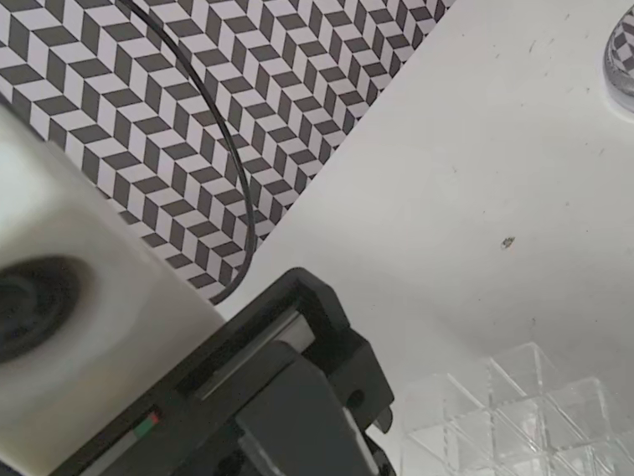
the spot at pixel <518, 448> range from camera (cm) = 31.4
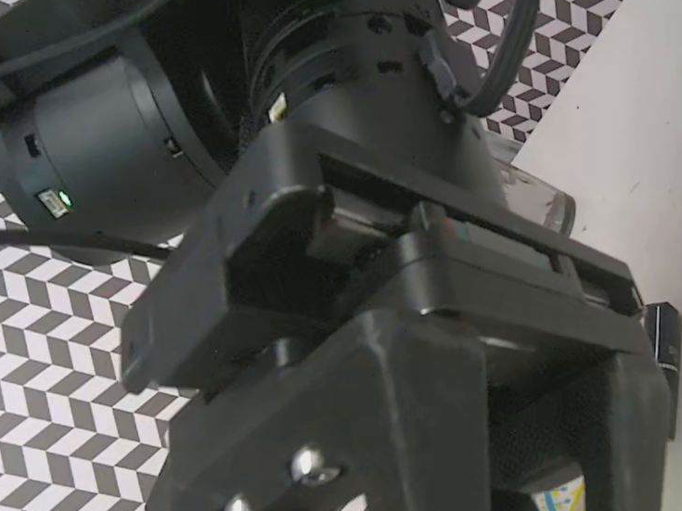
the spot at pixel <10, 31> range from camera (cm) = 18.2
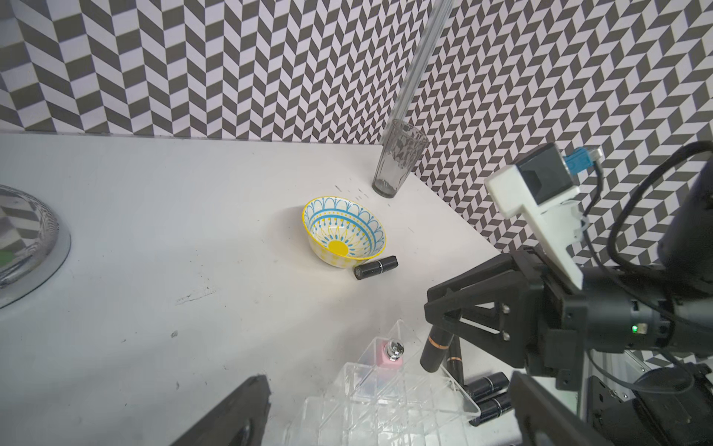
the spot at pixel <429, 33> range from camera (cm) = 63.5
